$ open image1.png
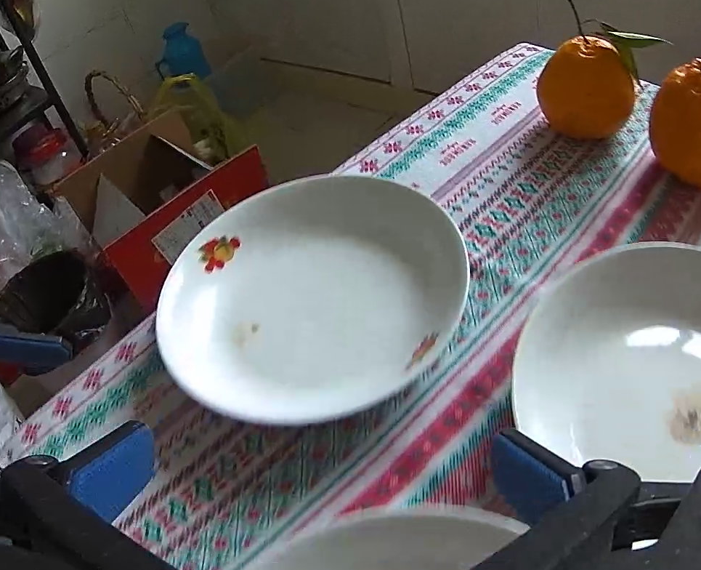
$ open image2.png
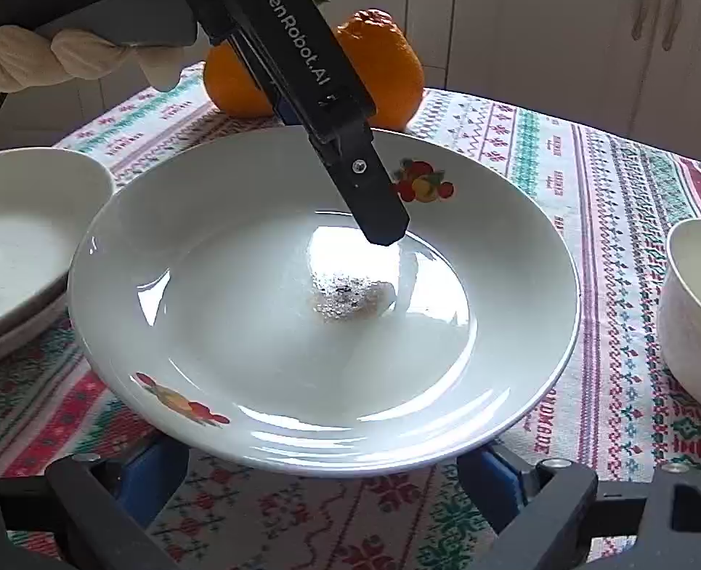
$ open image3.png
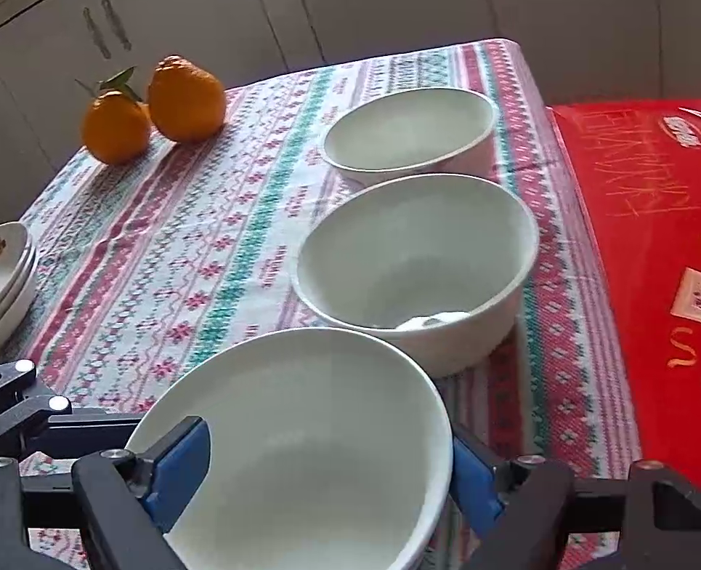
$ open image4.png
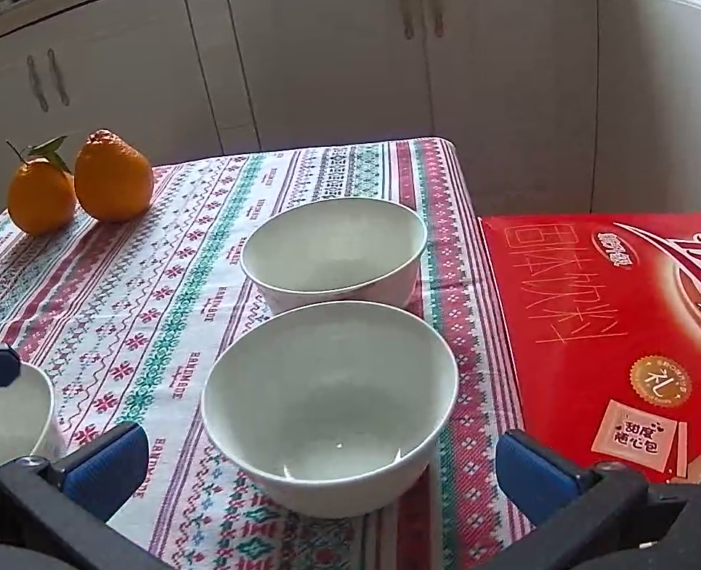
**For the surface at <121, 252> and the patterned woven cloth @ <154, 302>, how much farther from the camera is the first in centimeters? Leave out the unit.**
7.2

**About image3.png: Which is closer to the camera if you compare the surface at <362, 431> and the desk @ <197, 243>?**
surface at <362, 431>

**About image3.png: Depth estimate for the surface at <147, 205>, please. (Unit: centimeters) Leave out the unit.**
46.2

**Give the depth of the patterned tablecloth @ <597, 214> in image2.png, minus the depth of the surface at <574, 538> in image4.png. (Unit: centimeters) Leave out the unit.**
27.0

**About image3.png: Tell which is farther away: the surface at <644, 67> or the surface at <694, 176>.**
surface at <644, 67>

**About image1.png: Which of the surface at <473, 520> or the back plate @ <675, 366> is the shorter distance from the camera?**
surface at <473, 520>

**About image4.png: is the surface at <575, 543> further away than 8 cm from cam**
No

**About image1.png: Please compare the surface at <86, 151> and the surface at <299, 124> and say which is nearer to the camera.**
surface at <86, 151>

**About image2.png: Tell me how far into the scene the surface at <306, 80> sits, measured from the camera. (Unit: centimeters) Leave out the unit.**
15.3

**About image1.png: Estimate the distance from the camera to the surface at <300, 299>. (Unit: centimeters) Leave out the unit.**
33.4

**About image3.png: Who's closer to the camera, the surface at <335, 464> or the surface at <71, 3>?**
surface at <335, 464>

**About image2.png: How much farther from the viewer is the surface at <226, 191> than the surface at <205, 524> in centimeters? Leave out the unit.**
4.8

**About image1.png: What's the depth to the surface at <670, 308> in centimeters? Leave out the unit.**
26.9

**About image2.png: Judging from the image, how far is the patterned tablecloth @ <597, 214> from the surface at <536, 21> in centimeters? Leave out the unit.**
72.4

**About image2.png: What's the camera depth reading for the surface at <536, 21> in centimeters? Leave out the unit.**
87.9

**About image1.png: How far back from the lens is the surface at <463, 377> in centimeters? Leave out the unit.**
28.0

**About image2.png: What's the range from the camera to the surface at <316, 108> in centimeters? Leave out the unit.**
15.7

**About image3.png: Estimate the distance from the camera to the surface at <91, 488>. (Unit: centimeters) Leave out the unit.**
7.6

